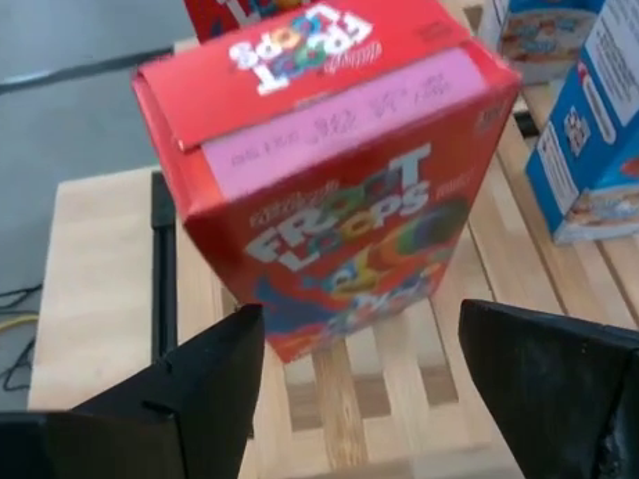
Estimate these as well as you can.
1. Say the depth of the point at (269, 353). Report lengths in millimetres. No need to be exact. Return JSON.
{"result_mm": 188}
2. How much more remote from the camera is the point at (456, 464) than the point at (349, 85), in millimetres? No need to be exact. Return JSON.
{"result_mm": 95}
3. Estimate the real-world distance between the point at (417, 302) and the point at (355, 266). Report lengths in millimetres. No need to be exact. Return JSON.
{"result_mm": 75}
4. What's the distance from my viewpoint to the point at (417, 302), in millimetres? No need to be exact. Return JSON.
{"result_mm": 194}
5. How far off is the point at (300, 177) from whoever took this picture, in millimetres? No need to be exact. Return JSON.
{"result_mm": 83}
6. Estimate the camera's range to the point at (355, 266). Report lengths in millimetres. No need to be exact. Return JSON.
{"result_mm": 129}
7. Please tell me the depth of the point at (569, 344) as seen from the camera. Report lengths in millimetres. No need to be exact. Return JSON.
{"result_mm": 70}
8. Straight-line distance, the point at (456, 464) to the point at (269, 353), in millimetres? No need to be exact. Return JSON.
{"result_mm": 90}
